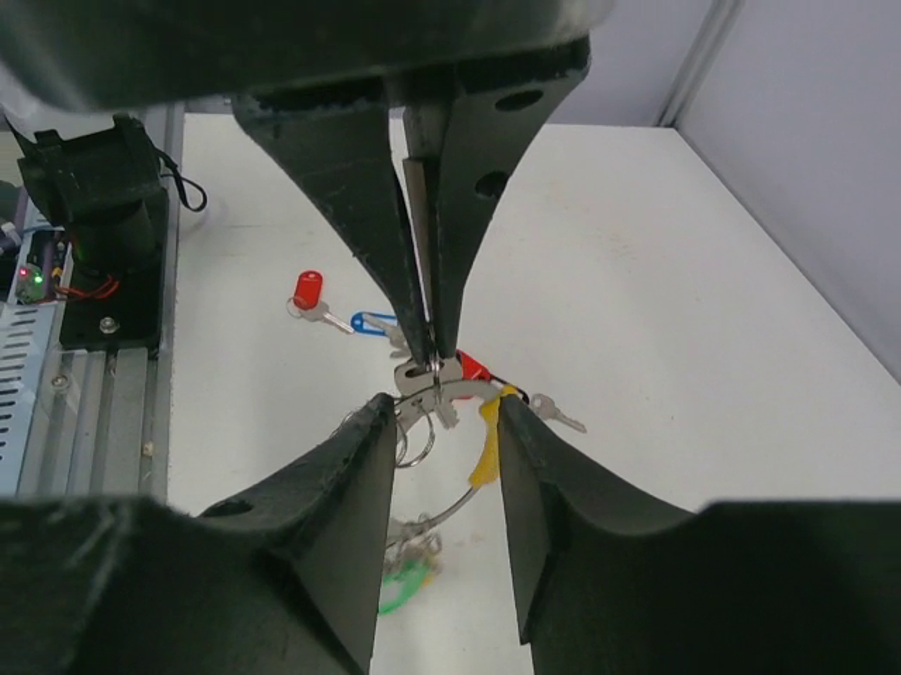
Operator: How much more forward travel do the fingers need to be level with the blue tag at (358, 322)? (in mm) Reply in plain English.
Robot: 243 millimeters more.
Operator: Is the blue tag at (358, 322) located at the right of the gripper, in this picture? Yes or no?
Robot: no
